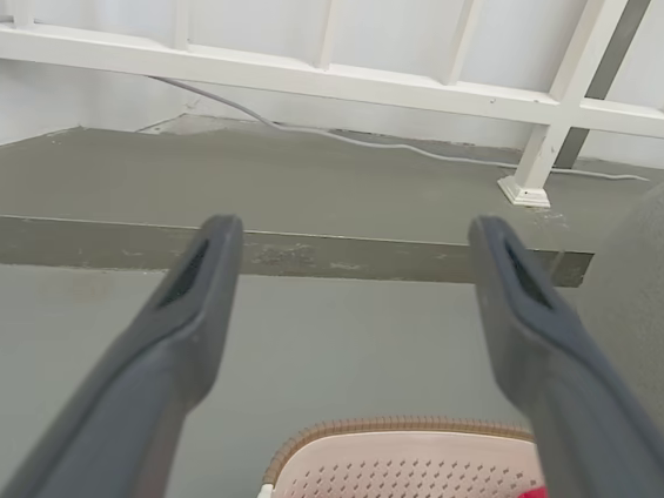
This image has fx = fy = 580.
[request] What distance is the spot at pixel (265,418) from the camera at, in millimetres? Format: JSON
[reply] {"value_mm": 638}
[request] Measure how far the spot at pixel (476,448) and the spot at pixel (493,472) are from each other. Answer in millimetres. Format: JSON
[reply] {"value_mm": 37}
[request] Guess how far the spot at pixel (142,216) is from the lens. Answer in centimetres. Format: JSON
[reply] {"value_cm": 75.6}
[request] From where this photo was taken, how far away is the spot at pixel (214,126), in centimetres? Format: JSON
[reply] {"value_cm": 100.6}
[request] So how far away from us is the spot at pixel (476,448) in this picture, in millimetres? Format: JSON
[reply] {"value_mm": 519}
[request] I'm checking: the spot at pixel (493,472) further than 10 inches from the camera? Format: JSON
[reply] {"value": true}
